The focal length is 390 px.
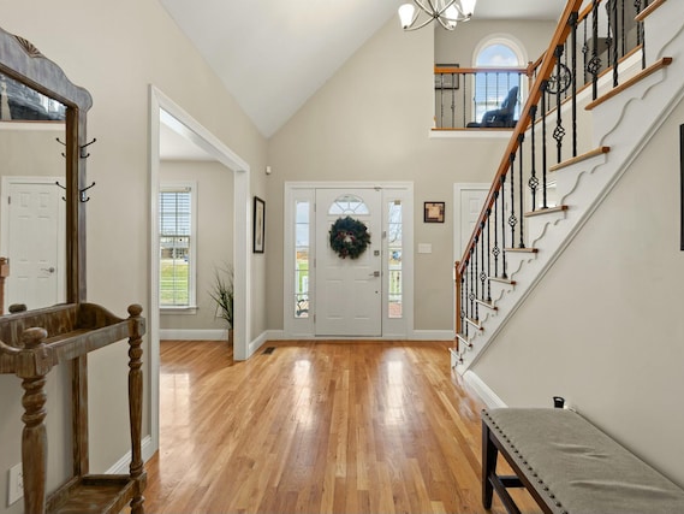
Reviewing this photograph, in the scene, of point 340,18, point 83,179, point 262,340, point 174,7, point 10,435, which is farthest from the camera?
point 262,340

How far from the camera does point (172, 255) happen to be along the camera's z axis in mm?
5731

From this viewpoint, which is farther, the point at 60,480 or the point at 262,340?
the point at 262,340

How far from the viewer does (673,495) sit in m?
1.16

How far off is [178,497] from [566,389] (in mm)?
2001

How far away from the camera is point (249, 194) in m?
4.61

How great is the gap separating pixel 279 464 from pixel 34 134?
1.93 meters

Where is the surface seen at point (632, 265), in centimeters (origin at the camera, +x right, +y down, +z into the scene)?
(115, 3, 153)

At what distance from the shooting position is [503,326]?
2.81 metres

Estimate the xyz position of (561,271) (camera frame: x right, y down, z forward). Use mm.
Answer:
(1160, 76, 2041)

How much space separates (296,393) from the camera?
339 centimetres

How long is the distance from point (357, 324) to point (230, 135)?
2.95 meters

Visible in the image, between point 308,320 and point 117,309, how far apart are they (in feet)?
11.6

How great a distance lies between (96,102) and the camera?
73.7 inches

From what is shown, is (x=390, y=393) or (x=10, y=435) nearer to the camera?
(x=10, y=435)

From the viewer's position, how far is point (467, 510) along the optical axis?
5.85ft

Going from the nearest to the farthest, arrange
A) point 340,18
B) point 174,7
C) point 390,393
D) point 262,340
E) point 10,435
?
point 10,435
point 174,7
point 390,393
point 340,18
point 262,340

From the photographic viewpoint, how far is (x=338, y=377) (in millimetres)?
3812

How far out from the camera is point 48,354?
3.80ft

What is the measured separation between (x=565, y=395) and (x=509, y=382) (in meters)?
0.72

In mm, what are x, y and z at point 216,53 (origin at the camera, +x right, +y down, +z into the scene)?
(-995, -1623, 3187)

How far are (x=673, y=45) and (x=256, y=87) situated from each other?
3.57m

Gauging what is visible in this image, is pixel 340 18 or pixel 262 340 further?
pixel 262 340
